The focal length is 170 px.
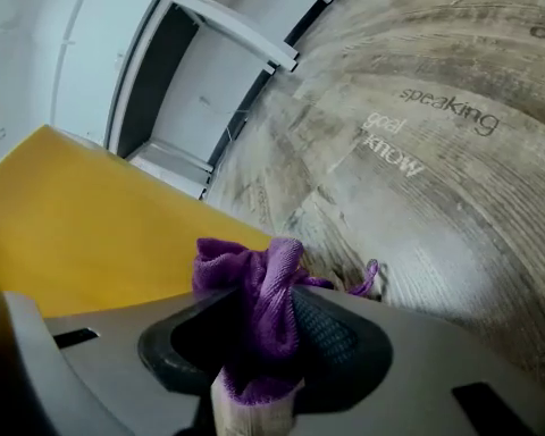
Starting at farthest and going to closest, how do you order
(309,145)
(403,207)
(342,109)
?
(309,145) → (342,109) → (403,207)

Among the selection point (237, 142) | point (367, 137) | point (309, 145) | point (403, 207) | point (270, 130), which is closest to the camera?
point (403, 207)

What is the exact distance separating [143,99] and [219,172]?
72.9 cm

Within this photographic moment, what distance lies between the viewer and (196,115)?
1325 mm

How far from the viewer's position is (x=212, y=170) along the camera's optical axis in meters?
1.625

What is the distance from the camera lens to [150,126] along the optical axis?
1190 millimetres

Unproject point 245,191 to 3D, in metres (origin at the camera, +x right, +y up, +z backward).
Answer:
(-0.079, 0.079, -0.499)

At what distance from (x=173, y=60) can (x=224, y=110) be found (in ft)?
1.994

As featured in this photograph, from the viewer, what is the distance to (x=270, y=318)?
3.82 inches

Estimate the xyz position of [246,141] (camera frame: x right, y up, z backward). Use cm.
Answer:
(-12.7, 38.3, -79.7)

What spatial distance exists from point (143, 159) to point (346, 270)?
5.552ft

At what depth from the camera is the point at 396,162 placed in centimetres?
14.2

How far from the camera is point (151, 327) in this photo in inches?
1.82

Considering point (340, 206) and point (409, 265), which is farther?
point (340, 206)

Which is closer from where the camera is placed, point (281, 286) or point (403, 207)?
point (281, 286)

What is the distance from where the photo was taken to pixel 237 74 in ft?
3.730

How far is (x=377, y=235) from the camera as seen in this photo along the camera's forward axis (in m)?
0.140

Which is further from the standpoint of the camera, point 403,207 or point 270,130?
point 270,130

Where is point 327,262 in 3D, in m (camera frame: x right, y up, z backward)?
(0.058, -0.048, -0.177)

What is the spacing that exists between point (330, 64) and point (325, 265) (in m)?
0.493

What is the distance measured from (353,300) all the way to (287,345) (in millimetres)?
48

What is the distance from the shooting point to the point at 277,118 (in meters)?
0.520

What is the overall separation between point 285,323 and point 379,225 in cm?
11.4
